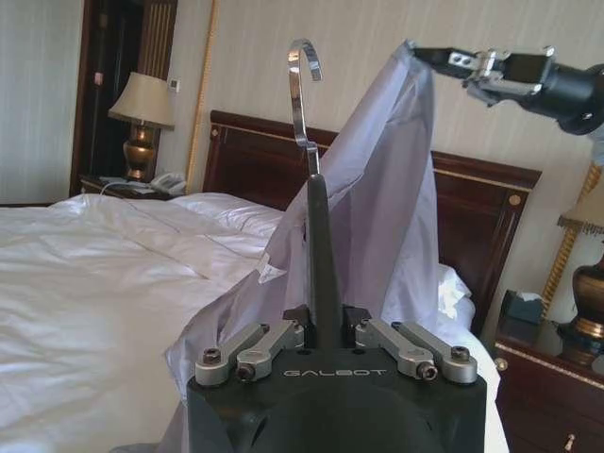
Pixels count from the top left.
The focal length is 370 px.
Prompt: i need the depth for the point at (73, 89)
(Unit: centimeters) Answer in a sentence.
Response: Along the camera's viewing axis, the point at (73, 89) is 333.9 cm out.

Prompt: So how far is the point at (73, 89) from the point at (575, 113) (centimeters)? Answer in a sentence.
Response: Measured in 3D, the distance from the point at (73, 89) to the point at (575, 113) is 398.2 cm.

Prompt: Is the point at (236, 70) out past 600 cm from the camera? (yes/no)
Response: no

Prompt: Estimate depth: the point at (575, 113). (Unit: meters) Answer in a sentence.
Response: In camera coordinates, the point at (575, 113) has a depth of 0.365 m.

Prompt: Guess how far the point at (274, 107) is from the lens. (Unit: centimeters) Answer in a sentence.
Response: The point at (274, 107) lies at roughly 233.4 cm from the camera.

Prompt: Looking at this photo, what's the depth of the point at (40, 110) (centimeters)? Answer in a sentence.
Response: The camera is separated from the point at (40, 110) by 317.4 cm.

